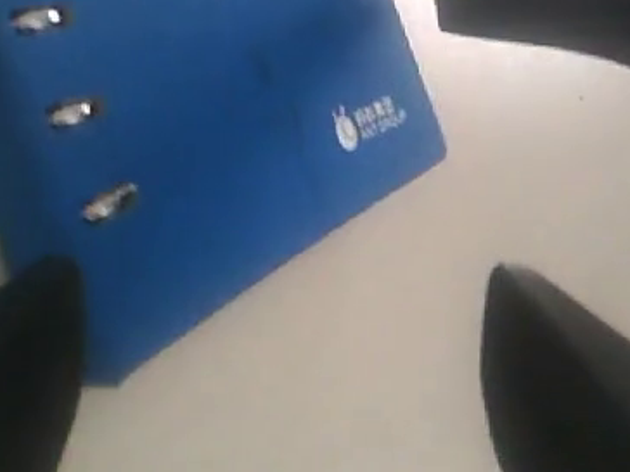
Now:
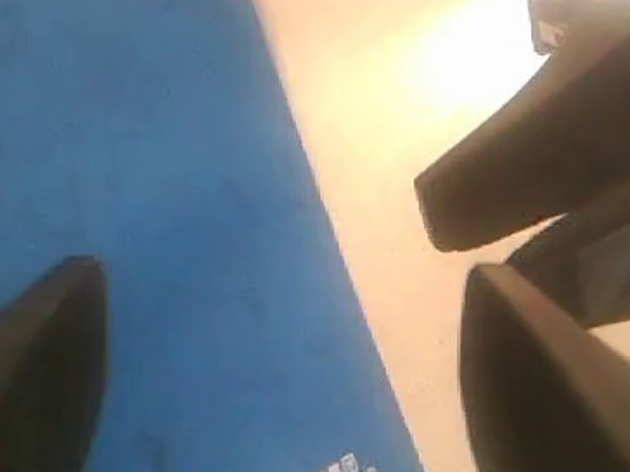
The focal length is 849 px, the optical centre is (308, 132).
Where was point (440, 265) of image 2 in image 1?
hidden
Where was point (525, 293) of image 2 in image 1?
on the gripper
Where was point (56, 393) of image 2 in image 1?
on the gripper
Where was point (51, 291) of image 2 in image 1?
on the gripper
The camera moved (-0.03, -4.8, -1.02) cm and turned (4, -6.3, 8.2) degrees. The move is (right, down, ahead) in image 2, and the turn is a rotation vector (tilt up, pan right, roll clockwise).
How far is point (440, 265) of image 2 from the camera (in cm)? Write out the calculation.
In image 1: hidden, so can't triangulate
Depth ≈ 28.2 cm
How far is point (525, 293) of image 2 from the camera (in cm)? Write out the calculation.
In image 1: it moves with the camera, so can't triangulate
Depth ≈ 11.0 cm
